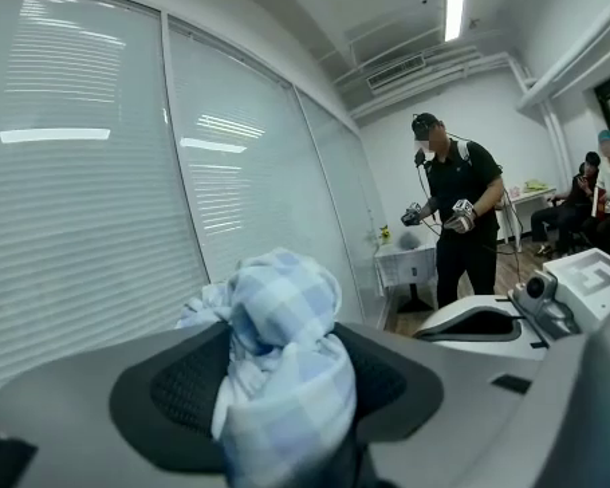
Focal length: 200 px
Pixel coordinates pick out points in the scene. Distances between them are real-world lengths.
Question: How far apart, point to point, are the point at (347, 85) and the point at (380, 223)? No need to be exact.
Answer: roughly 2.0 m

Question: So how far away from us is the point at (347, 85) in this picture? No need to be exact.
Answer: roughly 2.4 m

Question: Distance of the point at (223, 259) from the lens? No need to be exact.
Answer: roughly 0.6 m

Question: Which has the larger distance to the camera, the point at (180, 283) or the point at (380, 223)?
Answer: the point at (380, 223)

Question: What's the camera depth reading for the point at (382, 124)? No need to be exact.
Answer: roughly 2.7 m

Question: need distance the point at (374, 302) to the point at (223, 259)
No need to be exact.
Answer: roughly 1.5 m

Question: How far into the scene is the point at (115, 232), counting from the camera? No need to be exact.
Answer: roughly 0.3 m

Question: The point at (374, 302) is how far from the camera? No need to be exact.
Answer: roughly 1.7 m

